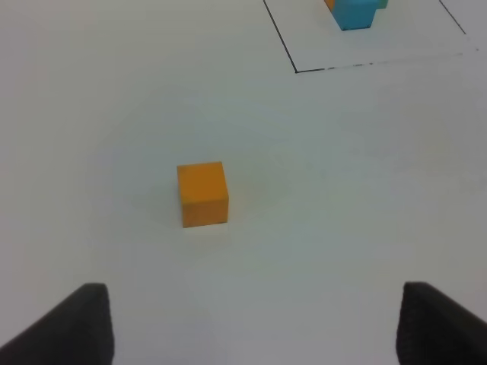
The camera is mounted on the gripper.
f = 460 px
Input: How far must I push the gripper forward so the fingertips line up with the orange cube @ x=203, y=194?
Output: 9.5 in more.
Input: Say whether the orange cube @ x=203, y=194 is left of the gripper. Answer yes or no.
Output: yes
